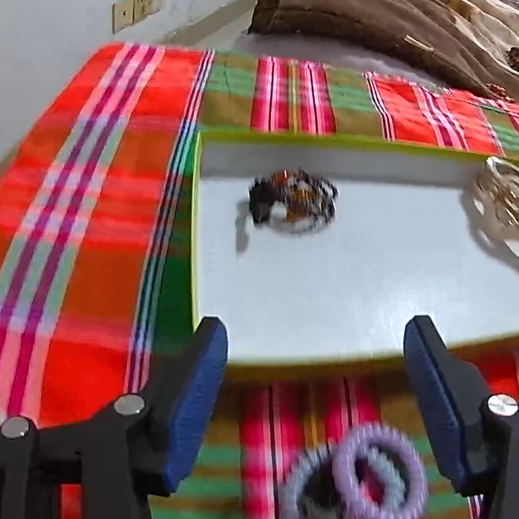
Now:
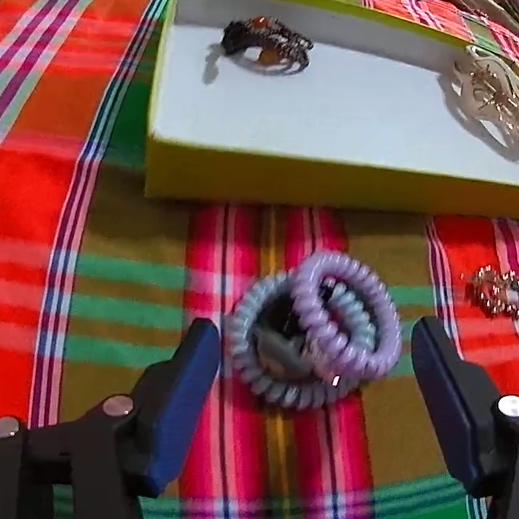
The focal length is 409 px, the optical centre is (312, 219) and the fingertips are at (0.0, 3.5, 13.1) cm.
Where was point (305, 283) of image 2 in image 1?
[343, 463]
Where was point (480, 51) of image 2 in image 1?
[500, 164]
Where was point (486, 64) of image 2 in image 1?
[506, 185]
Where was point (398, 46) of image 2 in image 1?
[420, 171]
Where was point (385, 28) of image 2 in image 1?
[407, 156]
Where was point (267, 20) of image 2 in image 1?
[291, 172]
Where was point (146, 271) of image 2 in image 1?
[205, 453]
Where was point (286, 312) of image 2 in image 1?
[329, 491]
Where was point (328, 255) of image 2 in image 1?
[362, 428]
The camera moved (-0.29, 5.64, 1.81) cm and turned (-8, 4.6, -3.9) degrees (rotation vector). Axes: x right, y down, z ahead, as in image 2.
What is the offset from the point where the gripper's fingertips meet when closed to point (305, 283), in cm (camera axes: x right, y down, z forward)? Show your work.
Same point in image 1: (343, 463)
Lens distortion: too large to triangulate
Depth by eye ≈ 13.6 cm
Right of the camera = (x - centre x) · depth / focal length = (305 - 312) · 13.6 / 409 = -0.2 cm
Down from the camera = (y - centre y) · depth / focal length = (283 - 219) · 13.6 / 409 = 2.1 cm
From the fingertips = (right, down, depth) - fingertips = (-0.2, 2.1, 13.6) - (0.0, 3.5, 13.1) = (-0.2, -1.4, 0.5) cm
Between the fingers? maybe
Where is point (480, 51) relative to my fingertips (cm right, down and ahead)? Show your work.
Same point in image 1: (500, 164)
Lens distortion: too large to triangulate
Depth by eye ≈ 28.6 cm
Right of the camera ≈ 13.4 cm
Down from the camera ≈ -13.4 cm
From the fingertips = (right, down, depth) - fingertips = (13.4, -13.4, 28.6) - (0.0, 3.5, 13.1) = (13.4, -16.9, 15.5) cm
Between the fingers? no
